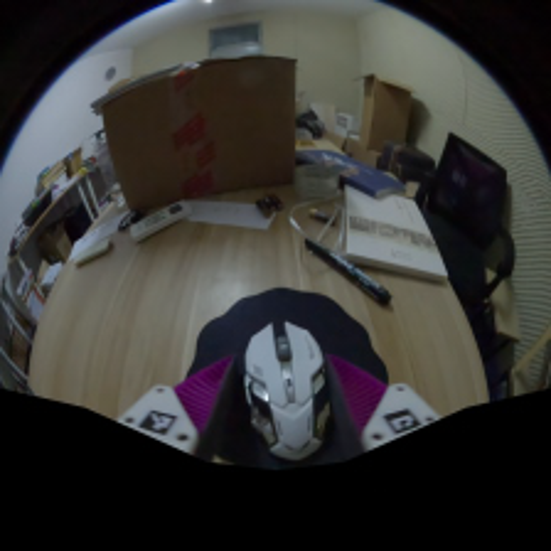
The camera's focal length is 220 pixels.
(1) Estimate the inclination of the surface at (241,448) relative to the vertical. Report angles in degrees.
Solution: 87
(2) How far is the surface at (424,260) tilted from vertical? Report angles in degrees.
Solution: 88
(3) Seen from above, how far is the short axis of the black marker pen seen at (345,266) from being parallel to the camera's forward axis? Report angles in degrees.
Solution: 51
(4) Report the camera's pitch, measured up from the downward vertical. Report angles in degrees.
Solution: 42
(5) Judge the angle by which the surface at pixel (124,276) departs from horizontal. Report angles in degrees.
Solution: 0
